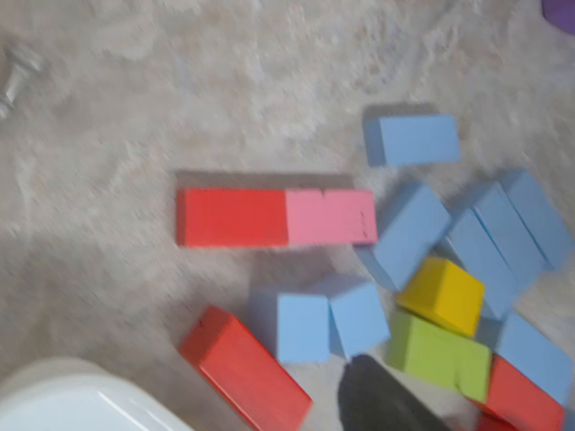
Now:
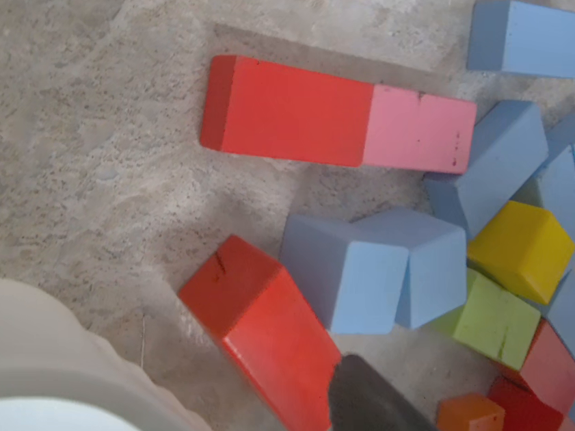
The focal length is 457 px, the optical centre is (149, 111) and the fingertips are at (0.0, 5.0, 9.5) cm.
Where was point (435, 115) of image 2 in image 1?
[339, 203]
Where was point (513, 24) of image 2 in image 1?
[386, 133]
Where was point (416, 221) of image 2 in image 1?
[342, 280]
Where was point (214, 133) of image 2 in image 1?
[181, 237]
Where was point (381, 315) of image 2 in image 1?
[318, 348]
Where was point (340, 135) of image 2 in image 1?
[268, 226]
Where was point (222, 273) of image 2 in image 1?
[204, 332]
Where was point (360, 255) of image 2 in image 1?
[289, 306]
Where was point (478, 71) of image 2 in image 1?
[379, 166]
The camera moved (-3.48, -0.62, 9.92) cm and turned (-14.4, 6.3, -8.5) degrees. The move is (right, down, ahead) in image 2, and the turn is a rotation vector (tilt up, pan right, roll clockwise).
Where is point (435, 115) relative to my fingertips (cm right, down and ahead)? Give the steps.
Match in image 1: (339, 203)
Lens distortion: small
With the camera's turn undone = (339, 203) rotated by (14.4, -6.3, 8.5) degrees = (272, 108)
Shift in x = 272 - 435 = -163 px
Pixels from centre = 272 - 149 = 123 px
Depth = (focal length × move right - pixels from centre × move ahead) / shift = (457 × (-3.48) - 123 × 9.92) / (-163) = (-1590.36 - 1220.16) / (-163) = -2810.52 / (-163) = 17.2 cm
Right of the camera = (x - centre x) × depth / focal length = (435 - 149) × 17.2 / 457 = 10.8 cm
Down from the camera = (y - centre y) × depth / focal length = (115 - 111) × 17.2 / 457 = 0.2 cm
From the fingertips = (right, down, depth) - fingertips = (10.8, 0.2, 17.2) - (0.0, 5.0, 9.5) = (10.8, -4.8, 7.7) cm
Between the fingers? no
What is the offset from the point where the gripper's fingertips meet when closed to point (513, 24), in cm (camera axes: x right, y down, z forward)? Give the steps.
Match in image 1: (386, 133)
Lens distortion: small
With the camera's turn undone = (386, 133) rotated by (14.4, -6.3, 8.5) degrees = (330, 49)
Shift in x = 330 - 513 = -183 px
Pixels from centre = 330 - 149 = 181 px
Depth = (focal length × move right - pixels from centre × move ahead) / shift = (457 × (-3.48) - 181 × 9.92) / (-183) = (-1590.36 - 1795.52) / (-183) = -3385.88 / (-183) = 18.5 cm
Right of the camera ≈ 14.8 cm
Down from the camera ≈ -3.3 cm
From the fingertips = (right, down, depth) - fingertips = (14.8, -3.3, 18.5) - (0.0, 5.0, 9.5) = (14.8, -8.3, 9.0) cm
Between the fingers? no
